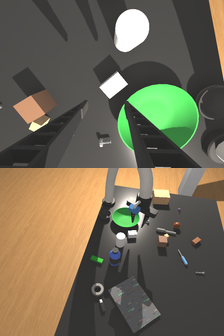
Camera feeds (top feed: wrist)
- depth of the bowl at (163, 113)
A: 163 mm
B: 361 mm
C: 243 mm
D: 537 mm
- C: 243 mm
- Can you tell me whether the bolt at (104, 142) or the cylinder at (131, 30) is closer to the camera?
A: the bolt
B: the cylinder
- B: the cylinder
- For this image, determine the depth of the block at (113, 85).
A: 201 mm
B: 316 mm
C: 128 mm
- A: 201 mm
- the depth at the spot at pixel (87, 118)?
A: 250 mm
B: 178 mm
C: 127 mm
D: 350 mm
- A: 250 mm
